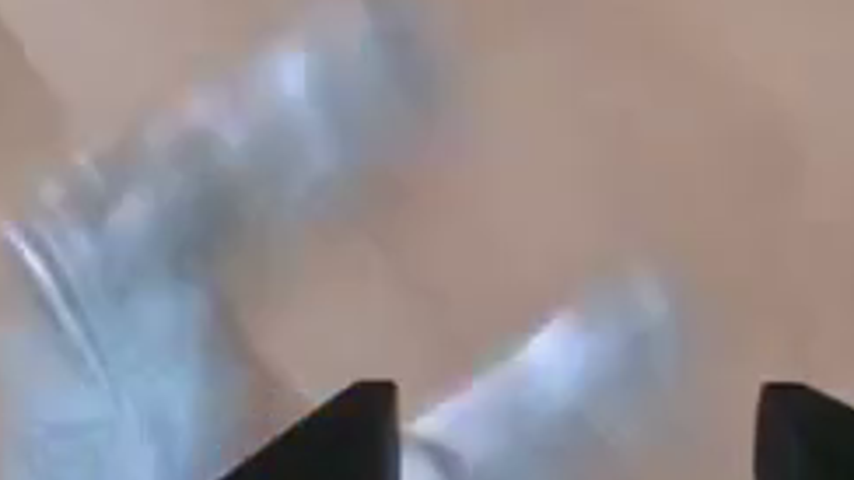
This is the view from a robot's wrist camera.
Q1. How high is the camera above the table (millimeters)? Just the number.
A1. 173

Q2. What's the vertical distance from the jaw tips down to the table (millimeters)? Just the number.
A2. 64

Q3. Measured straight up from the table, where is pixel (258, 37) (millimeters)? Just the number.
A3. 0

